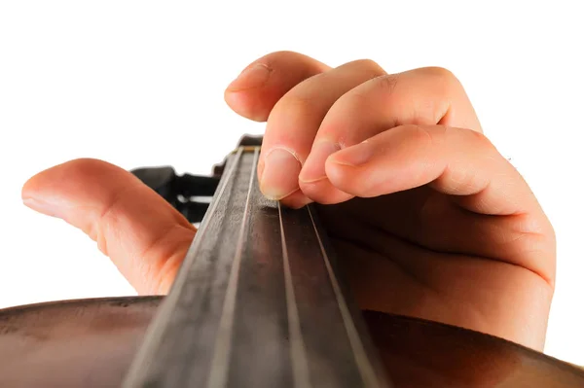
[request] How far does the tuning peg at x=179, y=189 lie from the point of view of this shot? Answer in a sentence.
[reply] The estimated depth of the tuning peg at x=179, y=189 from the camera is 9.1 in.
